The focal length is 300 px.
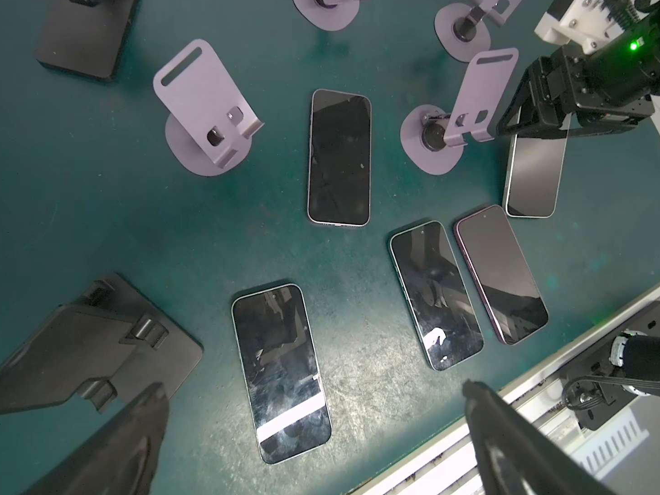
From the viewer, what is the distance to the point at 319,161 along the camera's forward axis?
0.34 metres

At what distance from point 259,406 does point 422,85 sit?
397mm

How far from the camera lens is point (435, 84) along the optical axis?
0.40 metres

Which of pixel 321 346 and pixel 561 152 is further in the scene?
pixel 561 152

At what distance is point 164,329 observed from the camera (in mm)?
251

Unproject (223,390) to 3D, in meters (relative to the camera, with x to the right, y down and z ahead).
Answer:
(-0.102, 0.127, 0.292)

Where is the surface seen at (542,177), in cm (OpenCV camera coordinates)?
(26.7, -8.3, 39.4)

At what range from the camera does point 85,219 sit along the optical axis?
276 millimetres

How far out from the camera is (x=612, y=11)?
0.969ft

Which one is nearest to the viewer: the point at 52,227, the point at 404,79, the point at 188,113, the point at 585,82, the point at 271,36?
the point at 188,113

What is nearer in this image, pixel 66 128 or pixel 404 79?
pixel 66 128

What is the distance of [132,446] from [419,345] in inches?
12.32

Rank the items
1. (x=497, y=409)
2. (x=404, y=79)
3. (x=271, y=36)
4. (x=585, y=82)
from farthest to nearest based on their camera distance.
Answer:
(x=404, y=79) > (x=271, y=36) > (x=585, y=82) > (x=497, y=409)

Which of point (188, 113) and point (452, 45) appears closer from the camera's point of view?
point (188, 113)

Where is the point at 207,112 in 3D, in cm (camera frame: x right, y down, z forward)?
(-10.5, -10.8, 24.9)

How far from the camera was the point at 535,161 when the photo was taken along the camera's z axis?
1.273ft

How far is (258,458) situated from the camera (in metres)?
0.29

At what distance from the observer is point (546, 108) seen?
31.5 cm

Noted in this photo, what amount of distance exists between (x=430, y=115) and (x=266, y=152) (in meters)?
0.20

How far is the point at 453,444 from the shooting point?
346 mm

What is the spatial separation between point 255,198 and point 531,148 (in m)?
0.34

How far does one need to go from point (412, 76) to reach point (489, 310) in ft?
0.94

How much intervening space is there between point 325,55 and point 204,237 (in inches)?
9.77
